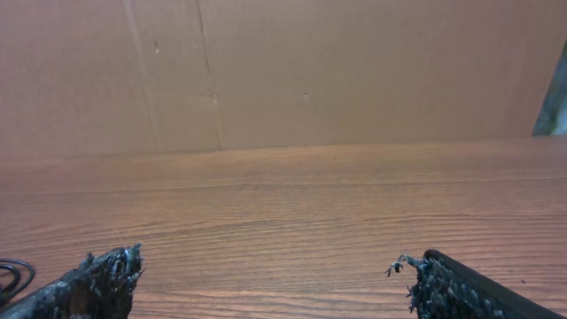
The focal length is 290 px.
- How far are pixel (474, 15) and pixel (107, 74) from each other, in mm?
- Roughly 719 mm.
- Camera-wise, pixel (474, 15) or pixel (526, 214), which is closer?
- Pixel (526, 214), I think.
- From where this photo was taken, how far away is pixel (382, 64), in mm?
- I'd say 559 mm.
- how far is pixel (123, 126) from pixel (382, 64) in real life
In mm, please.
- They're about 567 mm apart.
- Judge whether pixel (449, 114) lies more than 400 mm away from the camera. Return a boolean.
- True
